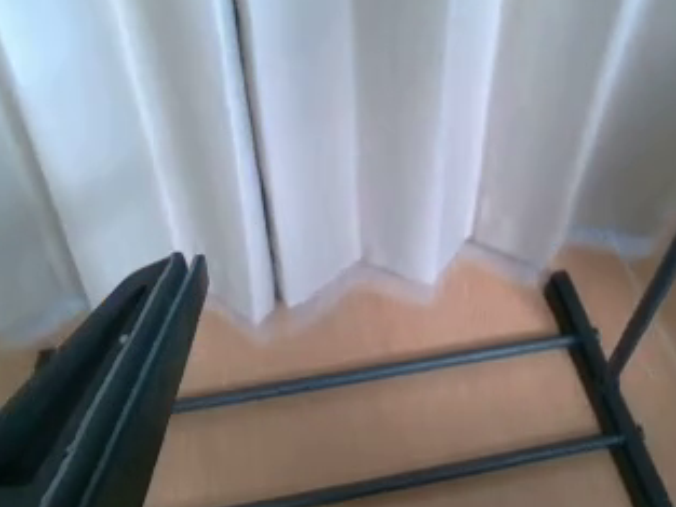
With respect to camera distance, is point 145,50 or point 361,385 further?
point 361,385

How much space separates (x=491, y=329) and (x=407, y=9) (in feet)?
1.685

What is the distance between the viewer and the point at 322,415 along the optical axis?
981 mm

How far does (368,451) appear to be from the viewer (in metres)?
0.941

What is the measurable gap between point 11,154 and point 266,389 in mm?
432

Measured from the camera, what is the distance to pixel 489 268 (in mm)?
1145

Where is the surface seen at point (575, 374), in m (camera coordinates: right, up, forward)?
(0.351, -0.178, 1.003)

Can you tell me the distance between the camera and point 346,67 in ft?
2.697

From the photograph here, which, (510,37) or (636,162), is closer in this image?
(510,37)

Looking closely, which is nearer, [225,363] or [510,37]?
[510,37]

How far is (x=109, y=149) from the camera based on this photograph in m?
0.835

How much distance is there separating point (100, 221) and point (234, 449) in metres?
0.344

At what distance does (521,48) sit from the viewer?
2.778 ft

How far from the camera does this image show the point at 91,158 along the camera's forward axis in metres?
0.820

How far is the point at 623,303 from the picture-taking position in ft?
3.585

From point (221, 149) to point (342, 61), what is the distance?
6.62 inches

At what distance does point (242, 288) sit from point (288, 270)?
7.0 cm

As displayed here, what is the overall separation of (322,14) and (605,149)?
19.96 inches

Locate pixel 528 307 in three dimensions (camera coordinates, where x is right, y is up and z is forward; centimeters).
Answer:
(30.1, -8.5, 109.0)

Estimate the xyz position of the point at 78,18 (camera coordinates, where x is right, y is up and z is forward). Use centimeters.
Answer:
(-24.8, 22.7, 72.5)

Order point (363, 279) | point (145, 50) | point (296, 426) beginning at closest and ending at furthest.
point (145, 50), point (296, 426), point (363, 279)

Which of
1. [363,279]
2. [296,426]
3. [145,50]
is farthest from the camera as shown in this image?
[363,279]

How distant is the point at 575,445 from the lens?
3.001ft
